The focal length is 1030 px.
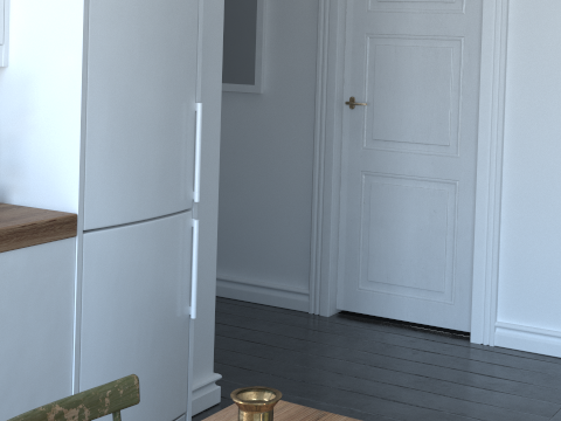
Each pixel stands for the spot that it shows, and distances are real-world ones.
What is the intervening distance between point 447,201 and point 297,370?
1.17 metres

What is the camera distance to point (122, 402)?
1956 mm

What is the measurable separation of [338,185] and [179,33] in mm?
2009

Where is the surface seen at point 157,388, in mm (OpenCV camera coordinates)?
(-427, 615, 3770)

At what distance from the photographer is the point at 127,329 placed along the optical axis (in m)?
3.59

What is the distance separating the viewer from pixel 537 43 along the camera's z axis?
4.74 metres

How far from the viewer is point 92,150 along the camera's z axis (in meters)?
3.36

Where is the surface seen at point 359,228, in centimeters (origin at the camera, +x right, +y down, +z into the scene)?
(42, 9, 545)

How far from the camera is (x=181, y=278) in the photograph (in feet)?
12.6

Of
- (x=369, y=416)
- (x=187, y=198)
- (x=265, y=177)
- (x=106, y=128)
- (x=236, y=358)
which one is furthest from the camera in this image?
(x=265, y=177)

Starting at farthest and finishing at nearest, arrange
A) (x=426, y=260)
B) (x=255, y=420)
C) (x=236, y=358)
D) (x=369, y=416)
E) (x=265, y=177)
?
(x=265, y=177), (x=426, y=260), (x=236, y=358), (x=369, y=416), (x=255, y=420)

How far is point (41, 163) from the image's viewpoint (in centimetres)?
340

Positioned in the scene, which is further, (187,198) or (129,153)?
(187,198)

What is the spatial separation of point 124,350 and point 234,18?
2.54 meters

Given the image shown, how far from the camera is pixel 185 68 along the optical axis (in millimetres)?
3689

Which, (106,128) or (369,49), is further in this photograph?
(369,49)

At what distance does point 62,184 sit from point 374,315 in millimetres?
2490

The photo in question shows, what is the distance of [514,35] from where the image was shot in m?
4.79

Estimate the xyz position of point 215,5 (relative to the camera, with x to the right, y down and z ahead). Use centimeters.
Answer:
(-25, -79, 394)

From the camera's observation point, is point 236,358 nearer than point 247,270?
Yes

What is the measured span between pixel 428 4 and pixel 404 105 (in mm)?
533

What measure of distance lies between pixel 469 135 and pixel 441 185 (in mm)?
302

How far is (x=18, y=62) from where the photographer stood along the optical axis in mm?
3409
